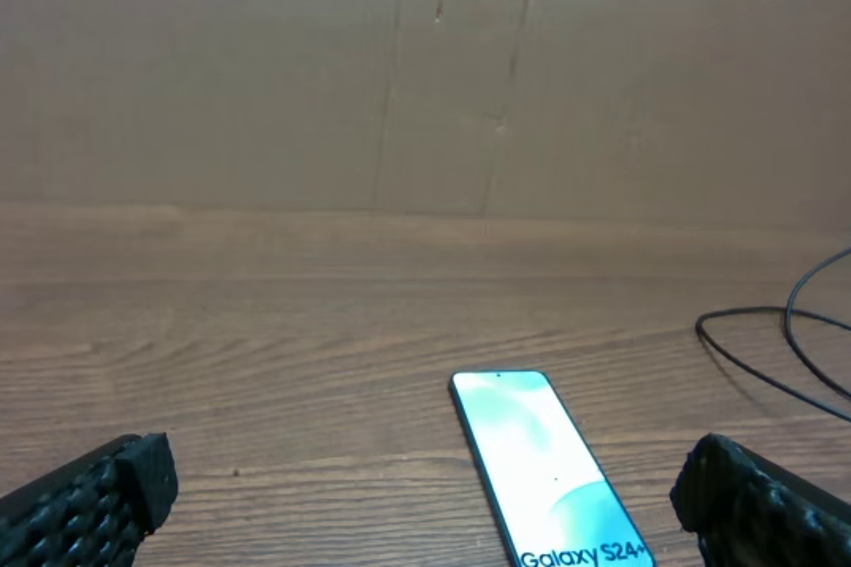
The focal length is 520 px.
Prompt: How deep is the phone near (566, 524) relative to the fingertips, in the gripper's pointing direction (centimetres)?
Response: around 12 cm

Prompt: For alignment with the phone, how much vertical motion in the tool frame does the gripper need (centimetres)?
Response: 17 cm down

Prompt: How far is the phone laterally from where the fingertips are (centimetres)?
Response: 9 cm right

